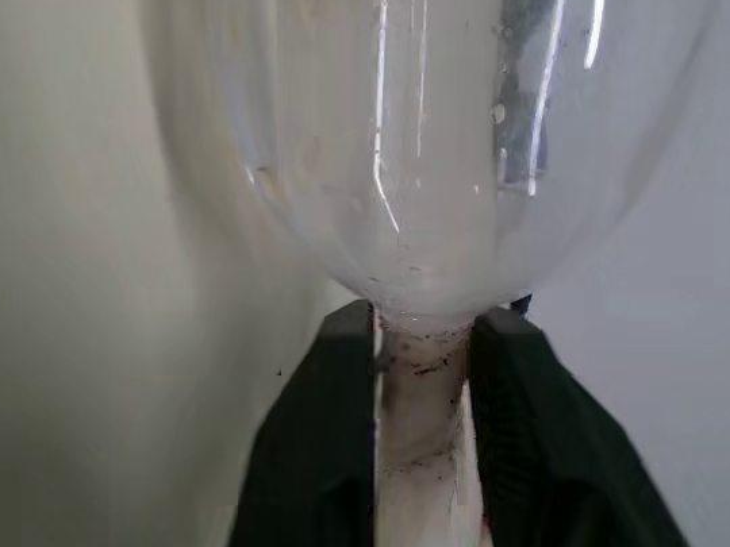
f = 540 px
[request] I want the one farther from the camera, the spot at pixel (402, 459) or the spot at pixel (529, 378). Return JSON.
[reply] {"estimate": "spot at pixel (402, 459)"}
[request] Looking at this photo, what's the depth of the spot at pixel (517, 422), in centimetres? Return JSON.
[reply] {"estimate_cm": 6.9}
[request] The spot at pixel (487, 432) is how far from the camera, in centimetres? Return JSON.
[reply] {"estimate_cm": 8.0}
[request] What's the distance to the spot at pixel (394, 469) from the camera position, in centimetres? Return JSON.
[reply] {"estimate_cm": 9.5}
